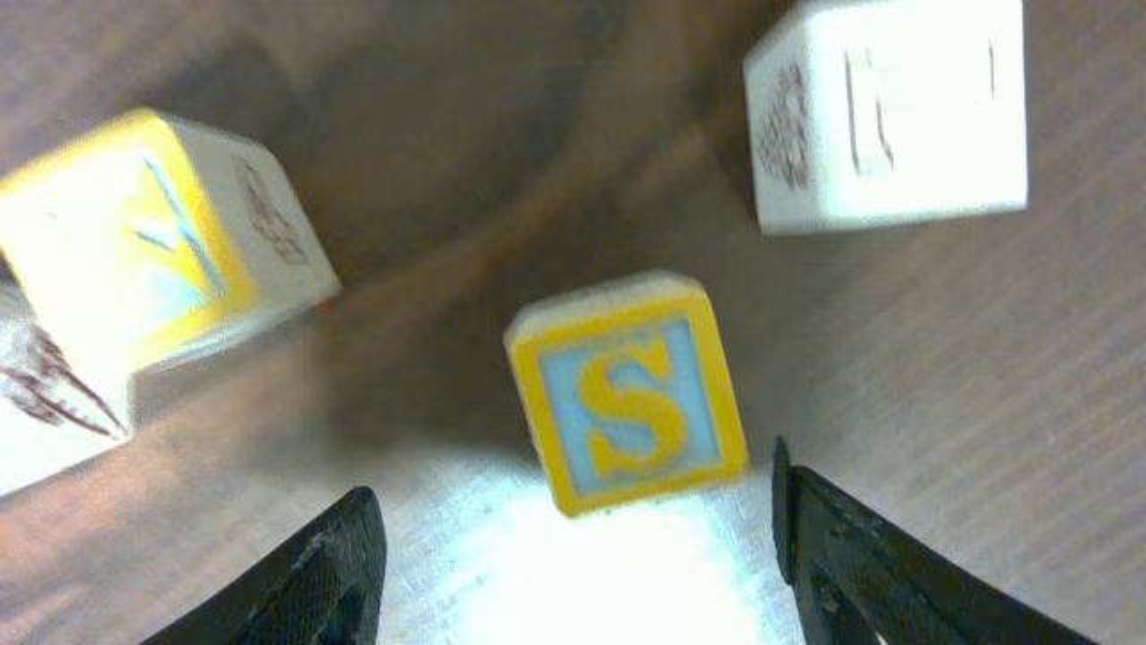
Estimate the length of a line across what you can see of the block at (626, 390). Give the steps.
Real size ≈ 3.0 cm
Edges: (527, 416), (725, 366)
Apparent size = √((725 − 527)² + (416 − 366)²) = 204 px
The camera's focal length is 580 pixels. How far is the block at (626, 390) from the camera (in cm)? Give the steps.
Distance from the camera = focal length × real size / apparent size = 580 × 3.0 / 204 = 8.5 cm
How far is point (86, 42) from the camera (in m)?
0.109
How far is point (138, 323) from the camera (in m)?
0.084
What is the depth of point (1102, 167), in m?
0.112
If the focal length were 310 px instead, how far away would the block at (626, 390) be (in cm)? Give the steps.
Distance from the camera = focal length × real size / apparent size = 310 × 3.0 / 204 = 4.6 cm
